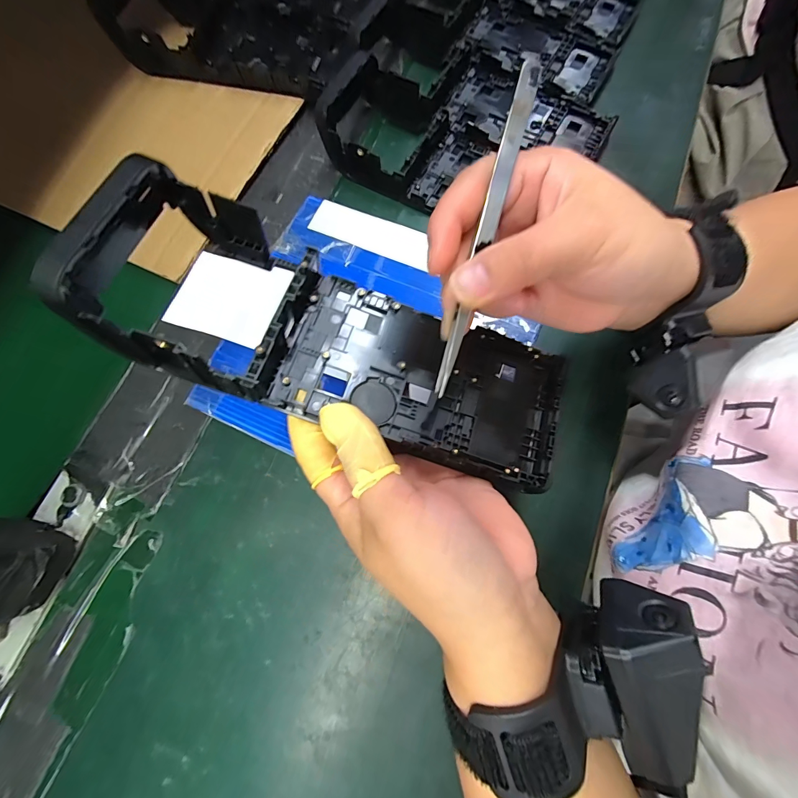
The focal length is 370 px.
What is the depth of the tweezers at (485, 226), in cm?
15.2
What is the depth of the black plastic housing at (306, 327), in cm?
17.6
